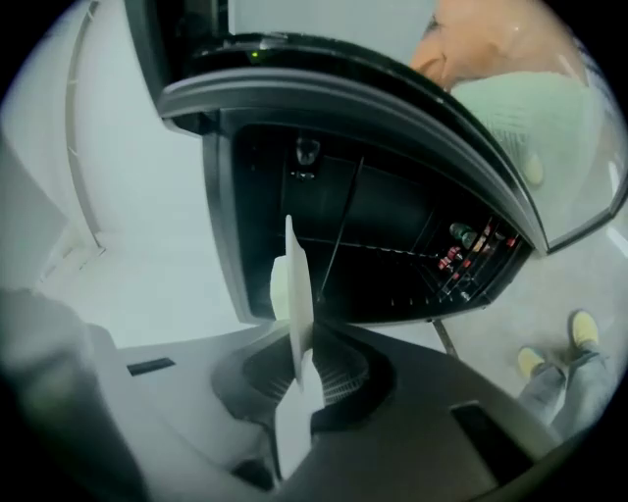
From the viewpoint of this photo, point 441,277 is 45.1 cm away.
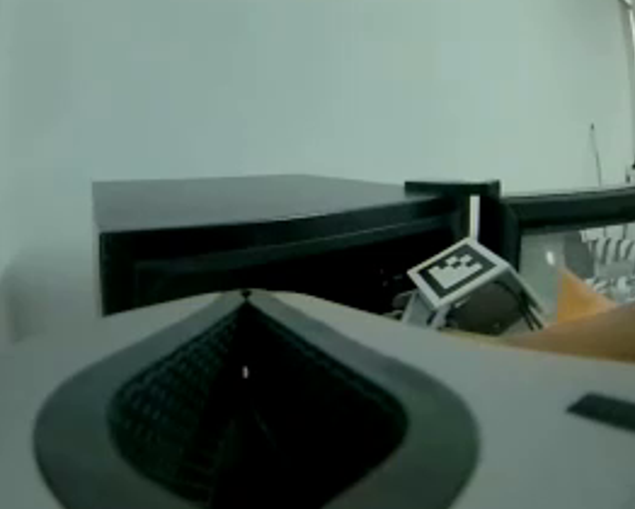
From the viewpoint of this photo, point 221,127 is 71.3 cm away.
